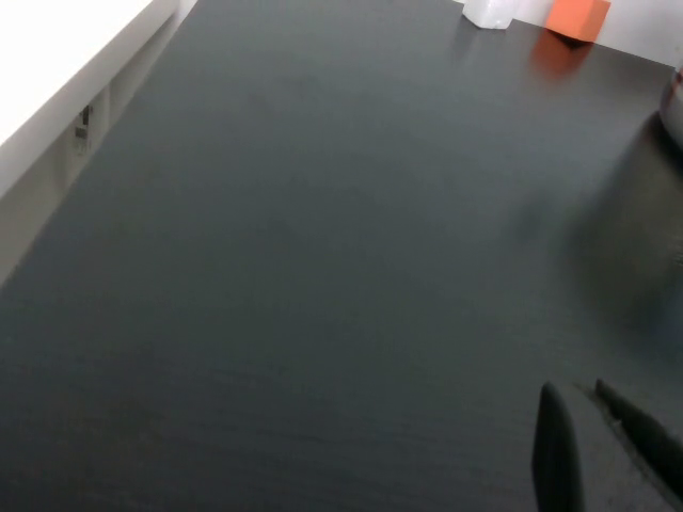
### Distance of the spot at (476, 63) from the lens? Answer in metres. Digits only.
0.478

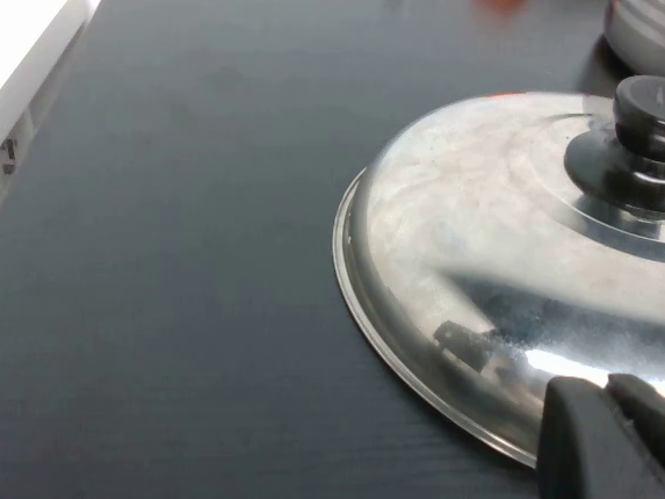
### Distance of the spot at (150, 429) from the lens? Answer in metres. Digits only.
0.207

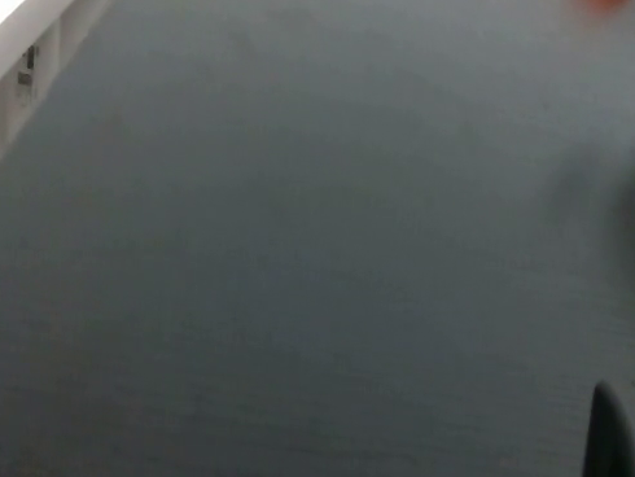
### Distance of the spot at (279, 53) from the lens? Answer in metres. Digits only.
0.353

